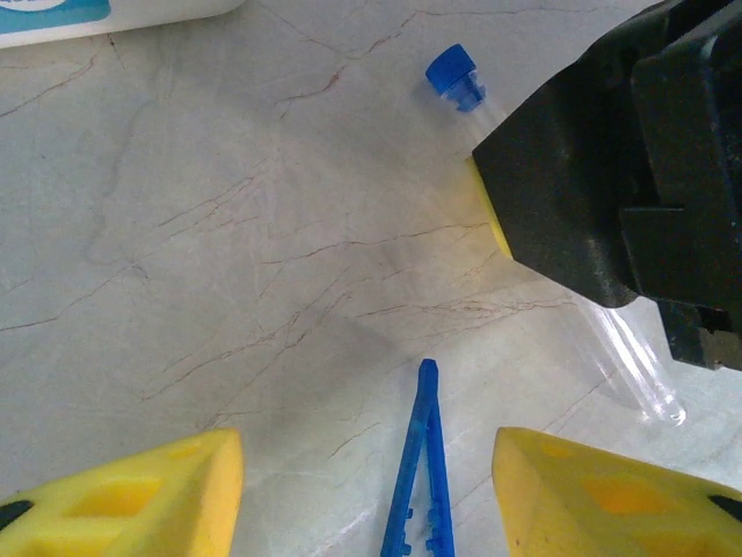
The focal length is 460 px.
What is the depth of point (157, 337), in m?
0.127
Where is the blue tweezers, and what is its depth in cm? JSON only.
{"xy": [426, 428], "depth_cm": 14.5}
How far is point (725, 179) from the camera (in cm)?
6.2
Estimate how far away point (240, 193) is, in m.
0.139
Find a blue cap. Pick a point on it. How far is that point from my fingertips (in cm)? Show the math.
Where the fingertips would meet: at (368, 452), depth ~ 9.3 cm
Blue cap: at (455, 64), depth ~ 15.1 cm
Ahead = object depth - fingertip depth = 15.1 - 9.3 = 5.8 cm
Right of the fingertips ~ 2.9 cm
Down from the fingertips ~ -10.7 cm
Total distance = sqrt(ahead**2 + right**2 + down**2) = sqrt(5.8**2 + 2.9**2 + (-10.7)**2) = 12.5 cm
